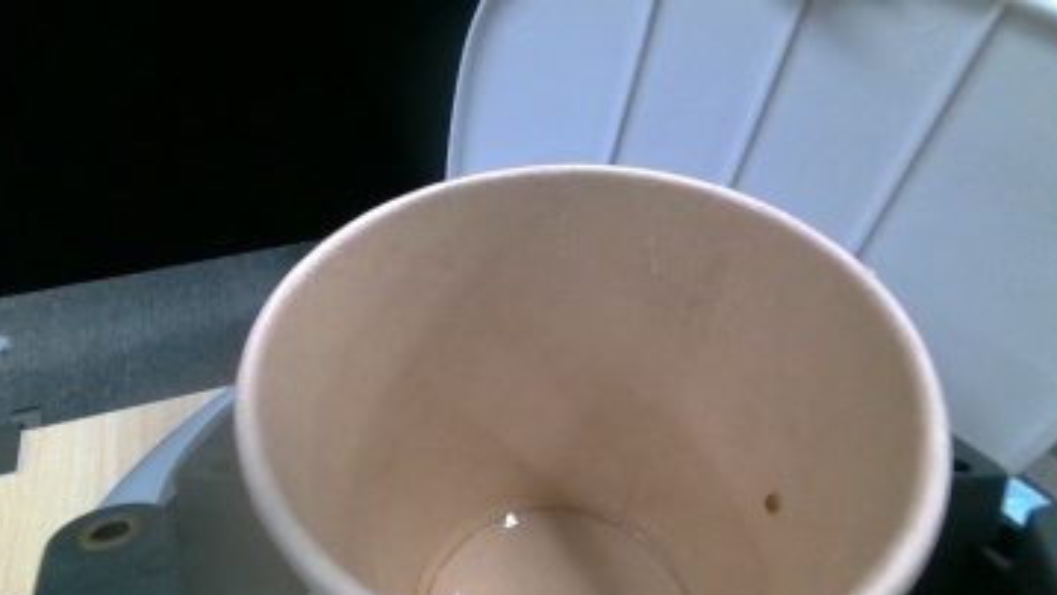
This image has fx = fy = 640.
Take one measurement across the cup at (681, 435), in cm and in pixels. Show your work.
True size ≈ 6.9 cm
Opposite edges: (237, 435), (946, 435)
Apparent size = 946 - 237 = 709 px
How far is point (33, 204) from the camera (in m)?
1.172
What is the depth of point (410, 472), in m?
0.116
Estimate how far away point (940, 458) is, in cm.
6.0
